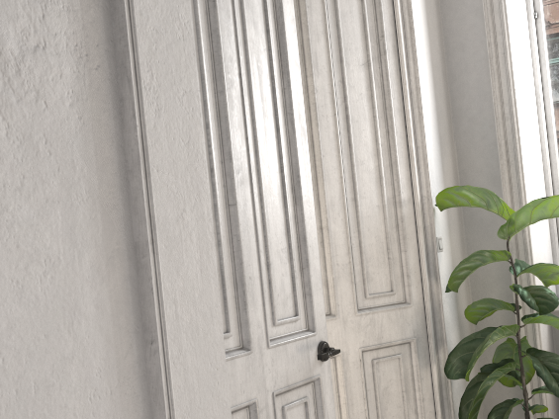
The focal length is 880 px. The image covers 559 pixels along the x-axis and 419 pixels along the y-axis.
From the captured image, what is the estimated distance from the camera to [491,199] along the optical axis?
4517 millimetres

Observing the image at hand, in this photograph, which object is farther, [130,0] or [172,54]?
[172,54]

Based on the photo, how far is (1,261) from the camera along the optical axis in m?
2.02

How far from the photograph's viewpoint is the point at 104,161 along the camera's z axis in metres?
2.39

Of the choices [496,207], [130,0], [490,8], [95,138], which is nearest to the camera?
[95,138]

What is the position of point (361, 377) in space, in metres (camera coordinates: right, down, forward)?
(0.39, 0.80, 4.14)

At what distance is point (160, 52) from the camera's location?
2688 millimetres

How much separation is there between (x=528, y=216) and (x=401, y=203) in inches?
25.0

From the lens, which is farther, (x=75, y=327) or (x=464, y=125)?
(x=464, y=125)

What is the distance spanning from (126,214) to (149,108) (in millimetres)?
356

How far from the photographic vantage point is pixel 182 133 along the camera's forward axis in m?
2.74

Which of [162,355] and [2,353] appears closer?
[2,353]

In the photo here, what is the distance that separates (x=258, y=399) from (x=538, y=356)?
1932 mm

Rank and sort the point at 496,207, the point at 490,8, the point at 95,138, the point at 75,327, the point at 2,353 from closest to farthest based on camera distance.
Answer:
the point at 2,353 → the point at 75,327 → the point at 95,138 → the point at 496,207 → the point at 490,8

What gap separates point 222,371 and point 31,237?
0.91 metres

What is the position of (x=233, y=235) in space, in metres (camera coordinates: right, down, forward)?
(-0.16, 0.09, 2.99)

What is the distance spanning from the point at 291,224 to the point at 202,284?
2.38ft

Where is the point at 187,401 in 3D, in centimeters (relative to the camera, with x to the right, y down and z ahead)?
(-28, 58, 260)

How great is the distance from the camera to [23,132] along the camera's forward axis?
214 cm

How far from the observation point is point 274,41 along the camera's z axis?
3.43 meters

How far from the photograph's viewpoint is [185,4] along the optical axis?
9.31ft

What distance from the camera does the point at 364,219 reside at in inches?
169

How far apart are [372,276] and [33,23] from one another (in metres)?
2.46
